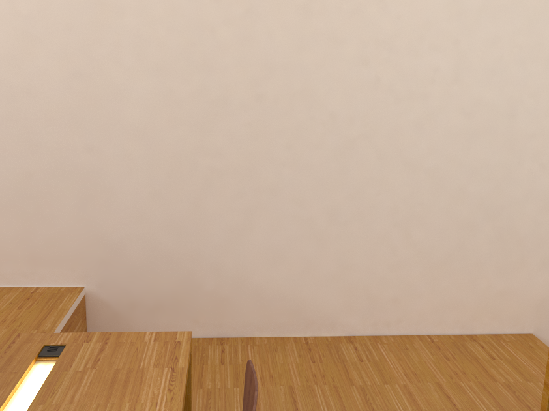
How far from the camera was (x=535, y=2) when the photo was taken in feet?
12.1

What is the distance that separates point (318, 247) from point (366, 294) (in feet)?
1.60

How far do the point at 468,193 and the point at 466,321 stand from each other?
94 cm

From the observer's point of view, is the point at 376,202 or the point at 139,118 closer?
the point at 139,118

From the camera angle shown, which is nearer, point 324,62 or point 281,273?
point 324,62

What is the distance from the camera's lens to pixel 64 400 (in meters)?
2.03

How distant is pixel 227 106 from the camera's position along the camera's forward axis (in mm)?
3664

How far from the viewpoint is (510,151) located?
3.88 metres

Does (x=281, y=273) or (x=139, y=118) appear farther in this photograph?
(x=281, y=273)

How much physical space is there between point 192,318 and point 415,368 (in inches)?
59.2

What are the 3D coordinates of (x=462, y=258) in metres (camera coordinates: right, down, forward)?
(1.31, 0.37, 4.02)

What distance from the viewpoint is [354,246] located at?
3.93 m

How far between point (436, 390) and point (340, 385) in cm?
56

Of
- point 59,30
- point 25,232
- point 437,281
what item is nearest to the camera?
point 59,30

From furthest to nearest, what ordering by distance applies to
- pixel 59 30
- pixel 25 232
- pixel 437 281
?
1. pixel 437 281
2. pixel 25 232
3. pixel 59 30

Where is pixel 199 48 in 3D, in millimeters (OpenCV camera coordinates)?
(-463, -966, 3577)

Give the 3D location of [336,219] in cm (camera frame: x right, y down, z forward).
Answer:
(42, 9, 388)

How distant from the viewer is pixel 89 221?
3739 mm

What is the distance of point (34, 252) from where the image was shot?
12.3 ft

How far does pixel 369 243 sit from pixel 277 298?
732 mm

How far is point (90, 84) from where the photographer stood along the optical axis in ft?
11.7

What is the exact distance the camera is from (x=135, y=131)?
3.65m

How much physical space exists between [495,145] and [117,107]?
2485 mm
